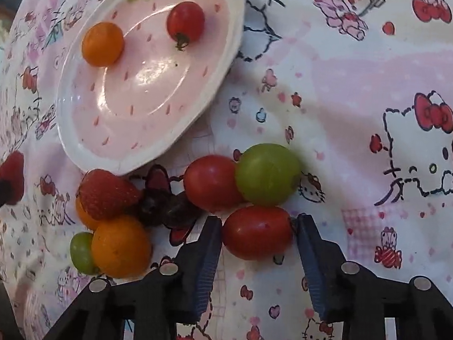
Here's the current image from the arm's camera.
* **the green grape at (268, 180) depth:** 12 centimetres
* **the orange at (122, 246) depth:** 12 centimetres
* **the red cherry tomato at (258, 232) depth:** 11 centimetres
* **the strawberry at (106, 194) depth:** 13 centimetres
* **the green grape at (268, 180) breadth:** 3 centimetres
